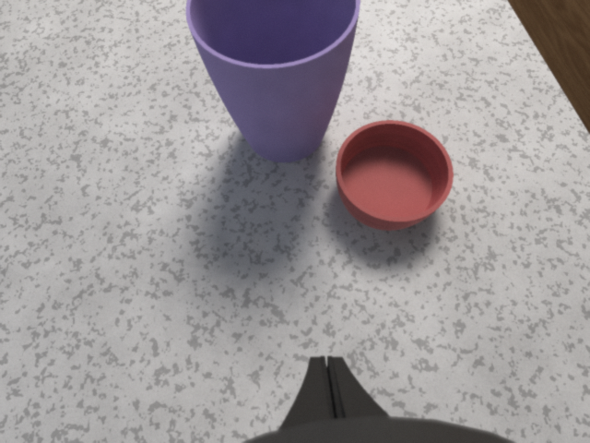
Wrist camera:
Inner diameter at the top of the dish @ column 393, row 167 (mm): 47
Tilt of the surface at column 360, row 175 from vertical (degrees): 90
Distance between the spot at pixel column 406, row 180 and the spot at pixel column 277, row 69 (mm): 89
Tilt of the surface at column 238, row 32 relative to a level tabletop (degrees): 84
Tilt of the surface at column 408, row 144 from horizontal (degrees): 80
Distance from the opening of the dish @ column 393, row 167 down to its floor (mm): 16
